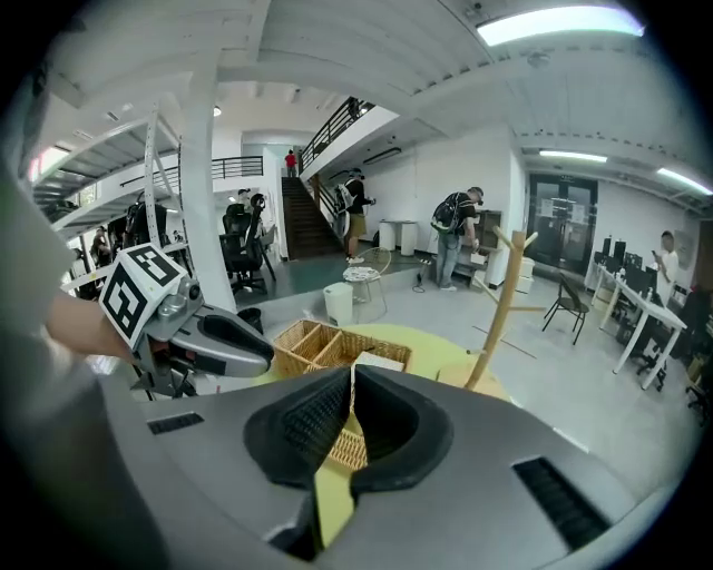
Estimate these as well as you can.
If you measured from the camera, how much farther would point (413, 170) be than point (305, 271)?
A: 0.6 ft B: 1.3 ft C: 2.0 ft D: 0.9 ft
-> C
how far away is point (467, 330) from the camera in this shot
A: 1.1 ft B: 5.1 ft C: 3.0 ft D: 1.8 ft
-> B
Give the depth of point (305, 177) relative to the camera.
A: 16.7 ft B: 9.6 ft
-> A
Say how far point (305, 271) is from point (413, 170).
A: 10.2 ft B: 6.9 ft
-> A
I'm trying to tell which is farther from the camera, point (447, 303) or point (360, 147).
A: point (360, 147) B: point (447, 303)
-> A
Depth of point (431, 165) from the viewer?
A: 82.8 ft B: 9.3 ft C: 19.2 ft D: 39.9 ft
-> B
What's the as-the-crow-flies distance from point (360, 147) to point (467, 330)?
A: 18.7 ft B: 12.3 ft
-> B
